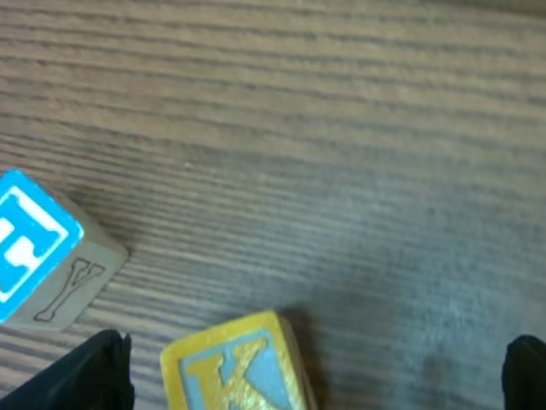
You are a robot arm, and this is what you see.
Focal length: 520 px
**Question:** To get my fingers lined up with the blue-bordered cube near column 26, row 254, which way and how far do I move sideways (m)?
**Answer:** 0.078 metres left.

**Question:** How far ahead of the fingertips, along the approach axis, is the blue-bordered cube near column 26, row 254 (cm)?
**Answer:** 3.7 centimetres.

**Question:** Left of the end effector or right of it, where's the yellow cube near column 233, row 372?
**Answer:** Left.

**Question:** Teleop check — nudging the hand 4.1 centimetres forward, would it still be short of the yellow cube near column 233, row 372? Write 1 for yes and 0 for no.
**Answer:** 0

